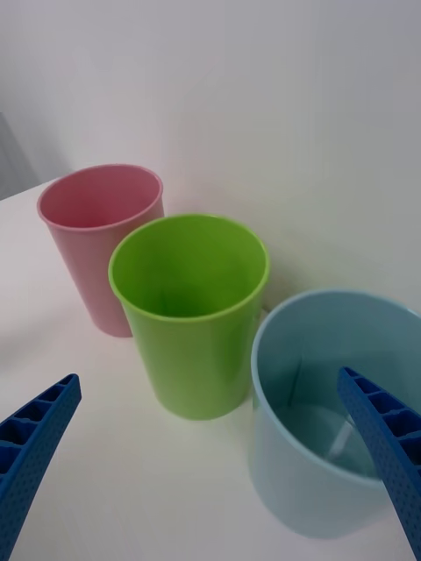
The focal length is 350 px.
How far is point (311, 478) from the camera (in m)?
0.237
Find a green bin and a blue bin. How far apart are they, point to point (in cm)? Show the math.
Green bin: pixel (189, 324), depth ≈ 30.4 cm
Blue bin: pixel (303, 465), depth ≈ 23.1 cm
Offset across the image ≈ 11.9 cm
Depth offset = 30.4 − 23.1 = 7.3 cm
Straight-line distance = √(offset across the image² + depth offset²) = √(11.9² + 7.3²) = 14.0 cm
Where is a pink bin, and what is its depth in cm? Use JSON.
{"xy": [98, 233], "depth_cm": 40.0}
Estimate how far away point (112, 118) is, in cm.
65.4
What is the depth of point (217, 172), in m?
0.505
